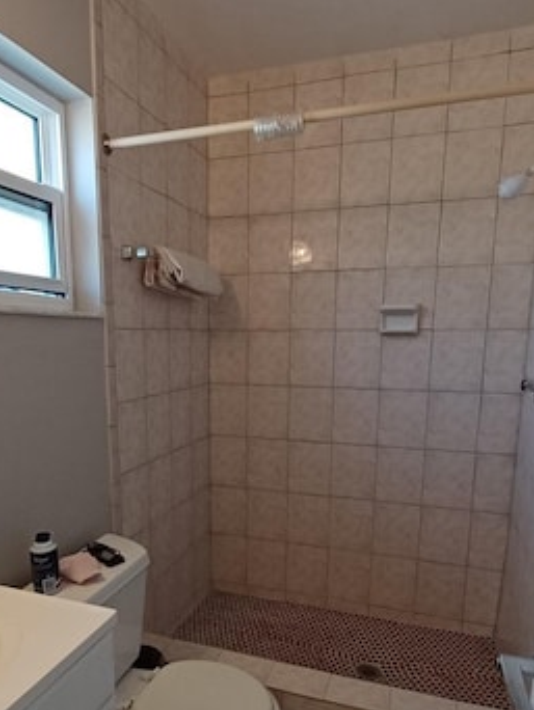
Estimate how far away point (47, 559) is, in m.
1.219
